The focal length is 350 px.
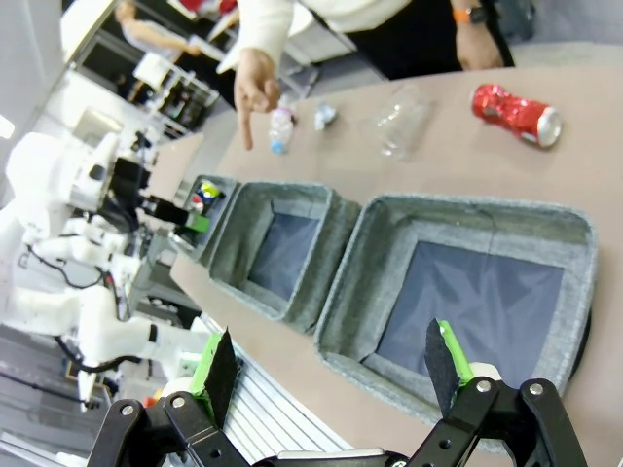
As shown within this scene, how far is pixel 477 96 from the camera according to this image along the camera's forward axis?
42.1 centimetres

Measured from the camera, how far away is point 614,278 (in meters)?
0.266

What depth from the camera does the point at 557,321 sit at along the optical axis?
0.964ft

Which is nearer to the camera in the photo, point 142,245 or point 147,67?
point 142,245

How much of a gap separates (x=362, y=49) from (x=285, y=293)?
59.1 cm

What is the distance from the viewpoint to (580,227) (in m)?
0.264

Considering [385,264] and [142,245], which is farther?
[142,245]

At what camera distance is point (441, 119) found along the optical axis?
20.64 inches

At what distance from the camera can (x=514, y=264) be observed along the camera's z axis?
1.164 ft

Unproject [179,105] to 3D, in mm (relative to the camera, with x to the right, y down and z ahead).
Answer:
(-1839, -1926, 4566)

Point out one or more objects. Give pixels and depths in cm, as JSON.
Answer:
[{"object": "bottle", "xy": [279, 130], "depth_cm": 83.7}, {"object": "paper wad", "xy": [324, 116], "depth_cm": 73.4}]

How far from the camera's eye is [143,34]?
7.481 ft

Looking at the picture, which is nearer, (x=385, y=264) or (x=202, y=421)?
(x=202, y=421)

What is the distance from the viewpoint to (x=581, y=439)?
0.230 m

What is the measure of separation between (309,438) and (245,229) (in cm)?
45.7

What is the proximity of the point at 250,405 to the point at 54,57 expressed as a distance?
5.301 m

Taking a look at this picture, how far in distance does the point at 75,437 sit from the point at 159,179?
9.071ft

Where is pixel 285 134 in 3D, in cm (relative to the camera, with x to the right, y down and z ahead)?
(-5.9, -26.1, 84.3)
